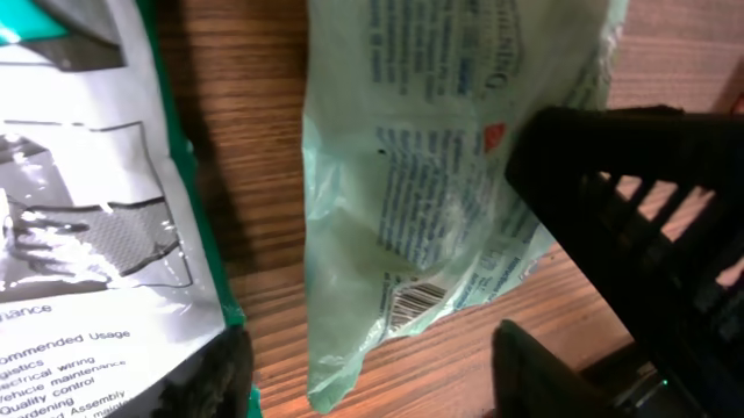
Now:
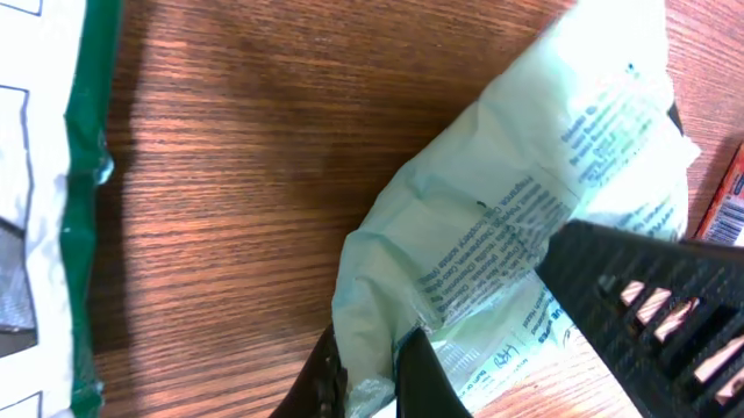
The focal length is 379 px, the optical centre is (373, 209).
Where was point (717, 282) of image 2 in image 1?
moved
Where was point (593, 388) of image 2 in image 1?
hidden
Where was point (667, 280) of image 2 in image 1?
moved
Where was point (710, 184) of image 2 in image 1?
out of view
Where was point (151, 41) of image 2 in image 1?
out of view
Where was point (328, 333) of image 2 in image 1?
on the gripper
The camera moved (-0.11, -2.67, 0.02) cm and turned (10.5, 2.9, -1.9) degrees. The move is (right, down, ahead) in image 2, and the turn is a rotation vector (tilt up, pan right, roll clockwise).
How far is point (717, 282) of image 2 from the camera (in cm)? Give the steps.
Match in image 1: it moved, so can't triangulate
Depth by eye: about 7.8 cm
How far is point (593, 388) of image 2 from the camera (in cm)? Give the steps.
Match in image 1: hidden, so can't triangulate
Depth by eye: about 23.3 cm
